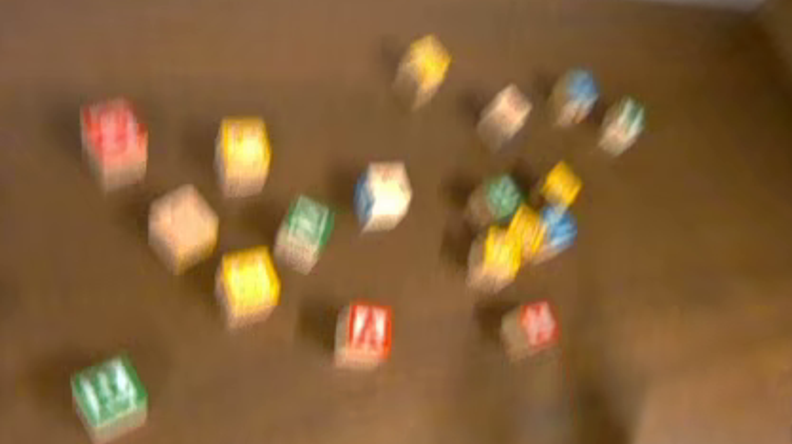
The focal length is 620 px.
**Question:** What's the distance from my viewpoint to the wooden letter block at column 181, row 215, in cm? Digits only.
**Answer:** 39.2

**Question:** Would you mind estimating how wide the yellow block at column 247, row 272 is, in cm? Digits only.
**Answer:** 3.3

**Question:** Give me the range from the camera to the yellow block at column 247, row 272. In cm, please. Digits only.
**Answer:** 39.9

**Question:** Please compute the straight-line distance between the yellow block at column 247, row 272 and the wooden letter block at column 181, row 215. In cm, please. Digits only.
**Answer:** 5.5

